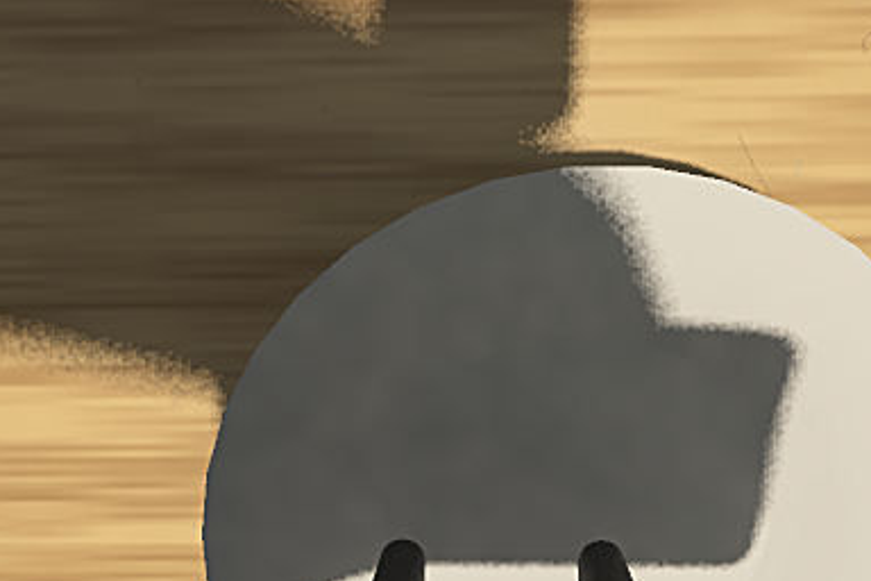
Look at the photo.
### From the tips of the fingers, how far forward along the approach axis is the plate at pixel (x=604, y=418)? In cm, please. Format: JSON
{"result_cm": 1.8}

### For alignment with the plate, what lateral step should the arm take? In cm, please. Format: JSON Count left as positive.
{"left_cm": -2.7}

### how far to the spot at pixel (x=711, y=502) from the fingertips
In cm, please. Format: JSON
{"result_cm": 6.0}

### How much more forward travel do the fingers need to be level with the spot at pixel (x=756, y=504)? In cm, please. Format: JSON
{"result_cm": 2.0}

### Where does the spot at pixel (x=756, y=504) sit, left or right, with respect to the gripper? Format: JSON
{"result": "right"}

